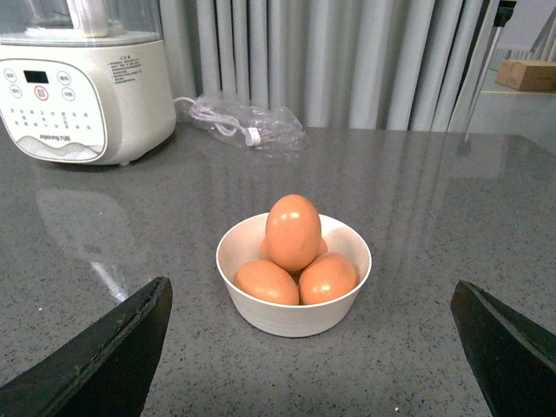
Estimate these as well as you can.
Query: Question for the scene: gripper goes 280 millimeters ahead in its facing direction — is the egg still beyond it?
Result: no
